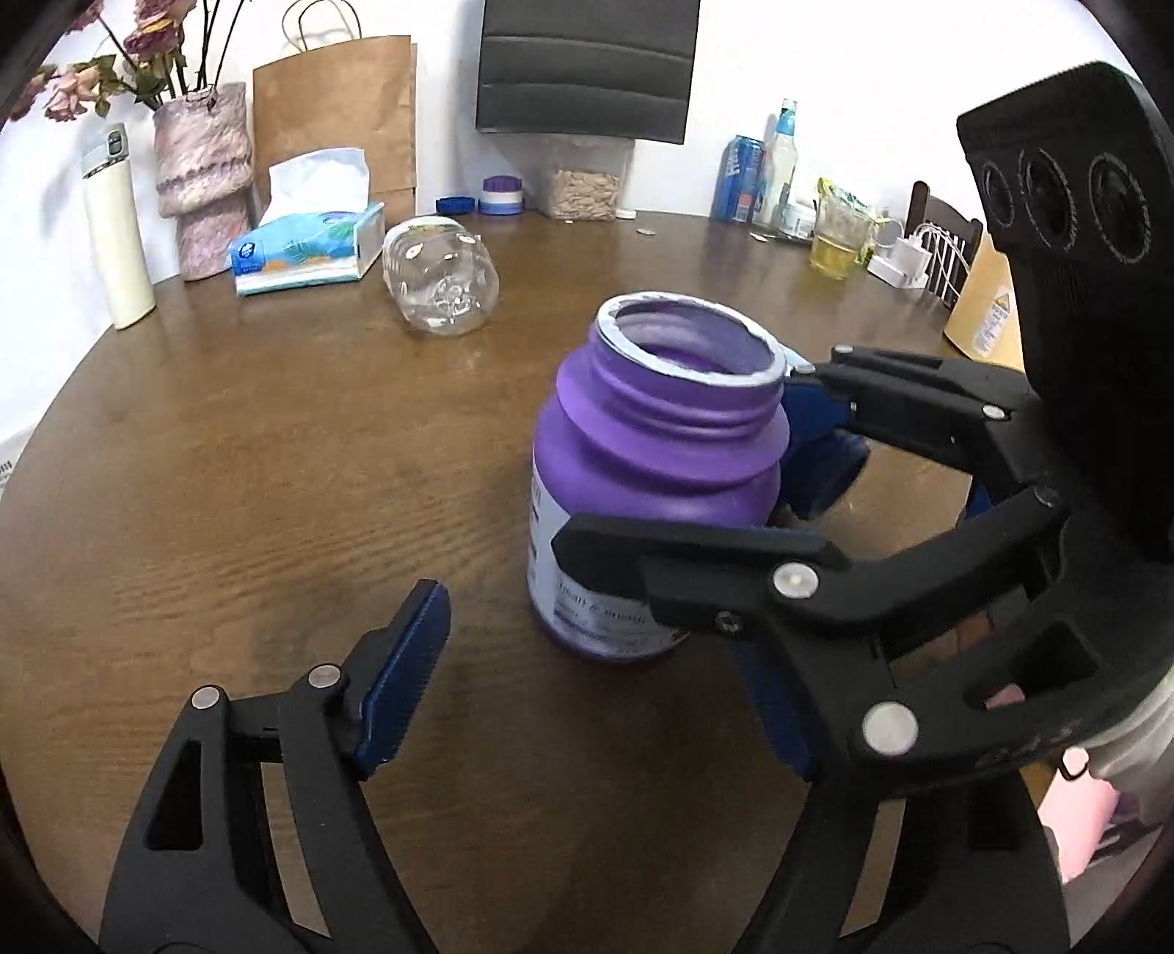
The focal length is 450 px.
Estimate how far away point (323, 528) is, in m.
0.16
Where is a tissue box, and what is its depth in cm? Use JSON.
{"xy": [299, 249], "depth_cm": 29.6}
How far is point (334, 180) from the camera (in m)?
0.31
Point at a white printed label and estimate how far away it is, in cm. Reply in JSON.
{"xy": [596, 624], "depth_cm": 11.7}
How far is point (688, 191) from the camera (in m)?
0.65
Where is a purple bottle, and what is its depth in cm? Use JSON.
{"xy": [662, 419], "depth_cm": 8.2}
